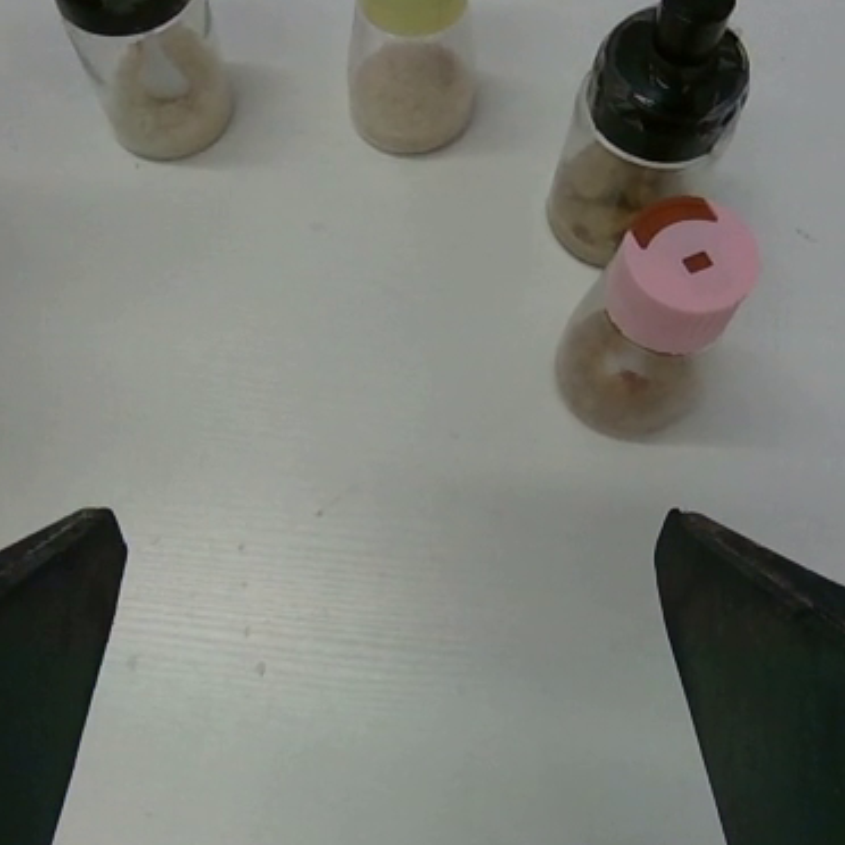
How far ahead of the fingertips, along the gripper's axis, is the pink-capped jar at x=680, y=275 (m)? Approximately 0.147m
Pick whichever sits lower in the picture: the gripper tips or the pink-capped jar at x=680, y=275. The gripper tips
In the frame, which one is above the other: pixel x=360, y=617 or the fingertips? The fingertips
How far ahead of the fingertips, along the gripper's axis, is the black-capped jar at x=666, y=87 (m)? Approximately 0.216m
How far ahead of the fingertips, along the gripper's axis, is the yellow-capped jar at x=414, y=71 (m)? Approximately 0.287m
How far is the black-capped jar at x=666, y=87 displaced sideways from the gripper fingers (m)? Right by 0.101m
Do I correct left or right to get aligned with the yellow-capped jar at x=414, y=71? Right
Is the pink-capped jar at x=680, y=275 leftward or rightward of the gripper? Right
